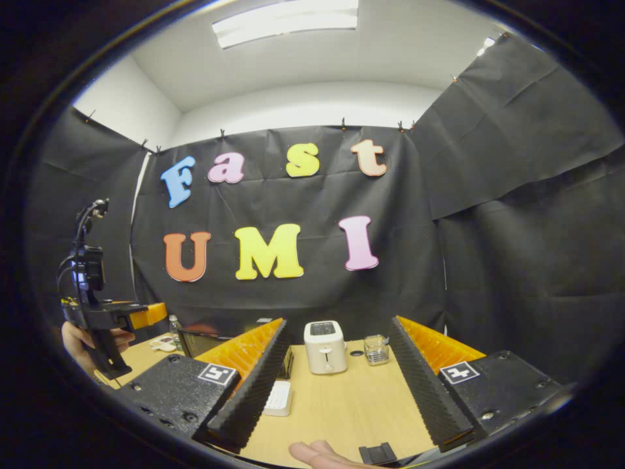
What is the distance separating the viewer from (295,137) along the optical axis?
1.19 m

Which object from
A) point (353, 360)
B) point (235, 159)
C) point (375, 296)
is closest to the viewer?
point (353, 360)

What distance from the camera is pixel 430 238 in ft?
3.29

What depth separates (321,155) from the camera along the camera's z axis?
1.16 metres

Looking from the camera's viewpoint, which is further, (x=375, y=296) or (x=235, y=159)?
(x=235, y=159)

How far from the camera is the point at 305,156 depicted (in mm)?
1159

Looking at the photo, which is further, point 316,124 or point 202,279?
point 316,124

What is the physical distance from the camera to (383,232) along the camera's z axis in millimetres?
1026

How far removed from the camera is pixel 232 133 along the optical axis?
120.8cm

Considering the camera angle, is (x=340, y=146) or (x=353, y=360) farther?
(x=340, y=146)

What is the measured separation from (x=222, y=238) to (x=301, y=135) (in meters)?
0.84

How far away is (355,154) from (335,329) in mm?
1058

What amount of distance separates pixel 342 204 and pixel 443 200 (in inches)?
21.39

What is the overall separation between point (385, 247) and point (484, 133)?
0.81m

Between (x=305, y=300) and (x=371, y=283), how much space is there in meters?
0.34

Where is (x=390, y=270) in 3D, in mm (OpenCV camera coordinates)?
(389, 207, 988)

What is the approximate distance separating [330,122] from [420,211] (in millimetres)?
891

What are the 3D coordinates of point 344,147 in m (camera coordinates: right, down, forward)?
(0.186, -0.604, 1.169)

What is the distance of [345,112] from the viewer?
1.33 meters

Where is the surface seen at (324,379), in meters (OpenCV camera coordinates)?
(0.025, 0.515, 0.510)

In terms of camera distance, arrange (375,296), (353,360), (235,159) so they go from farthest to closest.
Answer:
(235,159), (375,296), (353,360)

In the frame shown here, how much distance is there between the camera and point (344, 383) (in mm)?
472

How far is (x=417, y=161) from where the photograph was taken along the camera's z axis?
111.3 centimetres
